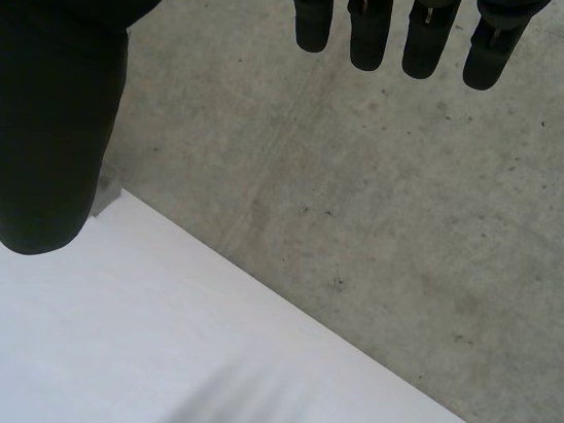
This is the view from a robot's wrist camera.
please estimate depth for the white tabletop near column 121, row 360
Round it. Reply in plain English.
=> By my estimate, the white tabletop near column 121, row 360 is 36 cm from the camera.
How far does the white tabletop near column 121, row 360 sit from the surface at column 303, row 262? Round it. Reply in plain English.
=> A straight line from the surface at column 303, row 262 to the white tabletop near column 121, row 360 would be 38 cm long.
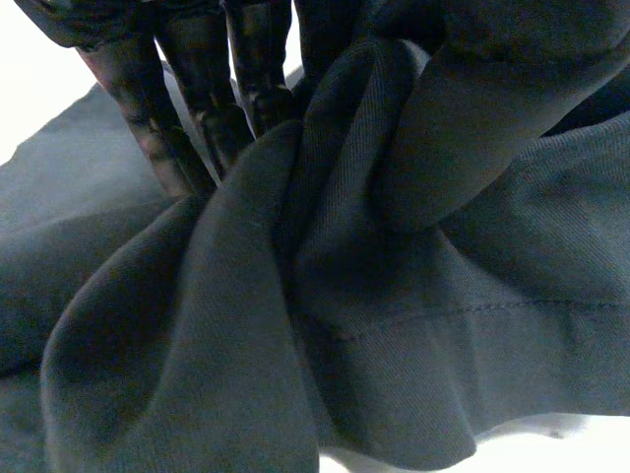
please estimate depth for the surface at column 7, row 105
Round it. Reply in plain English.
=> By my estimate, the surface at column 7, row 105 is 54 cm from the camera.
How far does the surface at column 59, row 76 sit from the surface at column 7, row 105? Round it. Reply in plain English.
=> A straight line from the surface at column 7, row 105 to the surface at column 59, row 76 would be 8 cm long.
